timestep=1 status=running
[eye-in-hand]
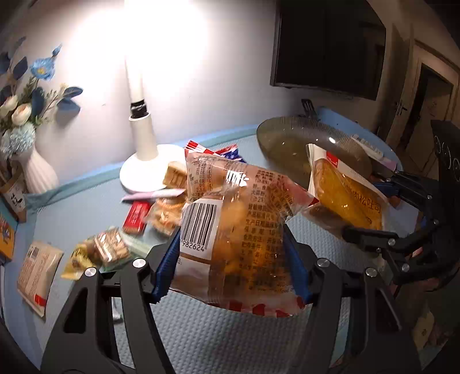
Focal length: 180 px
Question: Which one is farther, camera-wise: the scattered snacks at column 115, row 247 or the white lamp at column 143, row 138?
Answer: The white lamp.

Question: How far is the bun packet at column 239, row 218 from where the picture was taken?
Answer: Around 9.3 cm.

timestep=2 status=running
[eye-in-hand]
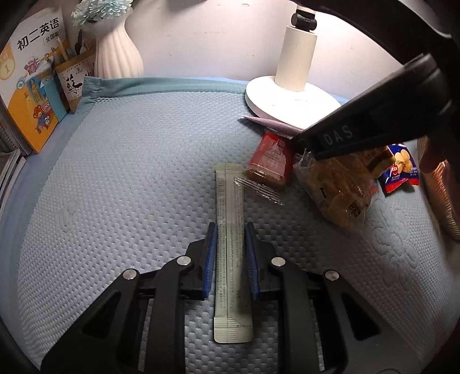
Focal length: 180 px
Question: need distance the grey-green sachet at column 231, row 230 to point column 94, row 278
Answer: Around 12.0 cm.

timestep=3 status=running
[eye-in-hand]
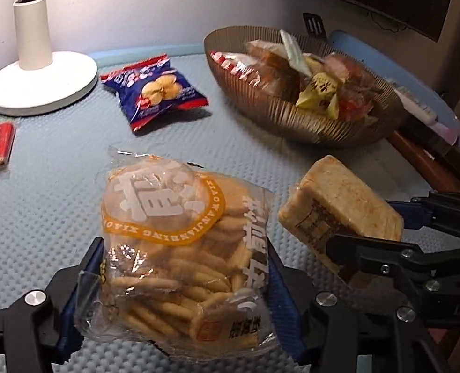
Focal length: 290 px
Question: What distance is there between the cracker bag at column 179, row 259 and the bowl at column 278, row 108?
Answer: Around 21.0 cm.

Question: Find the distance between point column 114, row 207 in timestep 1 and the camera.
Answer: Around 27.3 cm.

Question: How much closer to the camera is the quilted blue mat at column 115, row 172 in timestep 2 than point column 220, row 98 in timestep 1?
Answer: 29.3 cm.

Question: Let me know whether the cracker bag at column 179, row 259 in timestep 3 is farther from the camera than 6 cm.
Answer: Yes.

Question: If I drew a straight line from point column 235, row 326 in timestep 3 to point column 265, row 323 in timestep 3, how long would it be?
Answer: Around 1.2 cm.

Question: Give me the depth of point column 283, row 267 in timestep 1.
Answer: Around 9.0 cm.

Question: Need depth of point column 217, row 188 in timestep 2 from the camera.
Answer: Around 14.4 cm.

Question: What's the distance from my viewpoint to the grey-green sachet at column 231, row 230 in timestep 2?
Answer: Around 12.4 cm.

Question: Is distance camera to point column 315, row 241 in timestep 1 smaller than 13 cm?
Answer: No.

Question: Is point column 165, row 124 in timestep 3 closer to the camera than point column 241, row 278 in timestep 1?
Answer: No.

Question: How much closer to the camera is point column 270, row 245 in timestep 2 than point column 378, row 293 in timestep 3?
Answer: 11.3 cm.

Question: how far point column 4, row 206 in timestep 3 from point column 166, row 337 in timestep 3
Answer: Around 19.6 cm.

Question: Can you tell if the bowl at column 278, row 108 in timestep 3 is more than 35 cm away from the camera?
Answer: No.

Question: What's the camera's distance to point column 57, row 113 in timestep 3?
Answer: Around 27.3 cm.

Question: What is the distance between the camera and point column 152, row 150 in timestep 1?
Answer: Around 34.9 cm.

